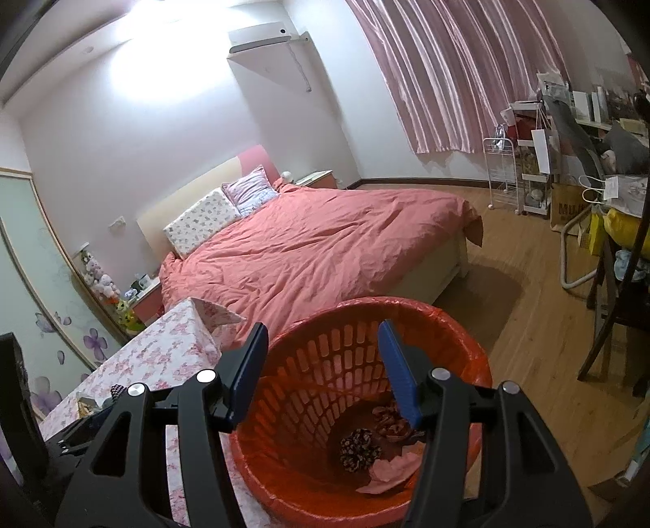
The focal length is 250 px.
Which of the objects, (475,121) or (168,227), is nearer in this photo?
(475,121)

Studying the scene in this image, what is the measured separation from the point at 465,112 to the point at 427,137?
1.699ft

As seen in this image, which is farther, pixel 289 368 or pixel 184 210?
pixel 184 210

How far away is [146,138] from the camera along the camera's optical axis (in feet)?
5.62

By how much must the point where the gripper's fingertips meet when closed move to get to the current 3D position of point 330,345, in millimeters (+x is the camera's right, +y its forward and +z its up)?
(7, 221, -80)

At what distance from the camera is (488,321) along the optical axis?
92.8cm

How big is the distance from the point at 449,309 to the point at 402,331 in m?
0.93

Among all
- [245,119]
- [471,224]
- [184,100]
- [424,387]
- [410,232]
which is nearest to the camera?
[424,387]

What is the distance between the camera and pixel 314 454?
304 millimetres

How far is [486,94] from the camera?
1270mm

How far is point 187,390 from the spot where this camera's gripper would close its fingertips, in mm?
78

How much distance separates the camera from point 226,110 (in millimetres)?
2082

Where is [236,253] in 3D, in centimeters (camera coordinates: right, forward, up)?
(-54.0, 146.3, 6.7)

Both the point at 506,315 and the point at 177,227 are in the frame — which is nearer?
the point at 506,315

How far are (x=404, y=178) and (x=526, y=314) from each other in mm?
2179

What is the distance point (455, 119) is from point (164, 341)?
93.97 inches

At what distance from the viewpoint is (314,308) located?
0.74 meters

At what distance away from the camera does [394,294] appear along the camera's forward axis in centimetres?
85.3

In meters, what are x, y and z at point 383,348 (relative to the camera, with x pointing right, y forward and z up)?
(0.028, 0.111, -0.039)

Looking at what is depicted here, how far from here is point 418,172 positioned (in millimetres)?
2442

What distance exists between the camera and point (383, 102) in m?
2.19

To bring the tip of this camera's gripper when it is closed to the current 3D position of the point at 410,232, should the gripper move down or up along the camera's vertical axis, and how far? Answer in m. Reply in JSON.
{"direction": "up", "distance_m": 0.157}

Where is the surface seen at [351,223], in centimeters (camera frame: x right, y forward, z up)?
(12.3, 115.9, 19.4)

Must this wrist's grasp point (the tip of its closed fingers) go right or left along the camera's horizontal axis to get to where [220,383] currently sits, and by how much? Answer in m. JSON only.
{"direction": "left", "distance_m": 0.038}

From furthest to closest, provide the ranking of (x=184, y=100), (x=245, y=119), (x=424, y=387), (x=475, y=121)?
(x=245, y=119) → (x=184, y=100) → (x=475, y=121) → (x=424, y=387)

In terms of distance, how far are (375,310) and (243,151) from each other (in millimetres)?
2498

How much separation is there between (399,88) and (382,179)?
120.2 centimetres
